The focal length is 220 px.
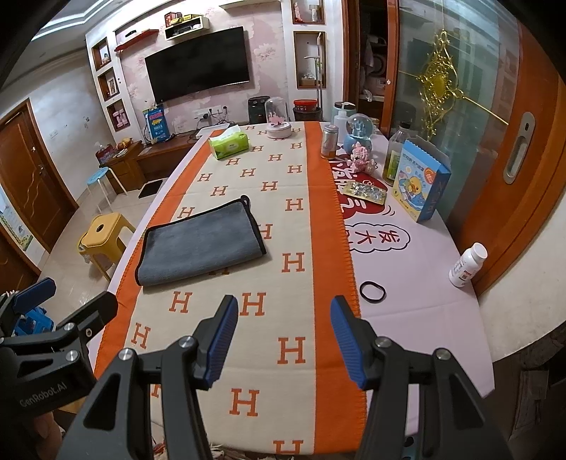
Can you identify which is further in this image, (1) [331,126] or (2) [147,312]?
(1) [331,126]

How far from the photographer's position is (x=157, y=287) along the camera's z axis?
1.335ft

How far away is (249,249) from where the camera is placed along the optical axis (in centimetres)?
42.6

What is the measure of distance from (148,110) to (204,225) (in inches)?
94.61

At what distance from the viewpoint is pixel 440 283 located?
367 mm

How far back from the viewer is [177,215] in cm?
55.6

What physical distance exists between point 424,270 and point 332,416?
34.0 centimetres

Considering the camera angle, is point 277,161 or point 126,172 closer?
point 277,161

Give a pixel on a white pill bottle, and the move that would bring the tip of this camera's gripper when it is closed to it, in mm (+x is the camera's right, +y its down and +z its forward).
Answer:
(467, 265), offset (357, 7, 180)

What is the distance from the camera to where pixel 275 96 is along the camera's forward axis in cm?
183.9

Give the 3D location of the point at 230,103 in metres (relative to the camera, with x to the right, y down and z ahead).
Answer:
(-0.563, -1.468, 1.895)

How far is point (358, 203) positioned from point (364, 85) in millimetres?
1441

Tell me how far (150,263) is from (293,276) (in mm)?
318

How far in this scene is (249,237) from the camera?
0.448m

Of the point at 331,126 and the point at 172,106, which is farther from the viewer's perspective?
the point at 172,106

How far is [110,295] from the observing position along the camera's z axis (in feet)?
0.352

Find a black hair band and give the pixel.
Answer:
(372, 292)

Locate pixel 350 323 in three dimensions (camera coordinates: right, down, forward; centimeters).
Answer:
(3.2, 3.8, 9.6)

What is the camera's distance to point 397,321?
0.331 metres
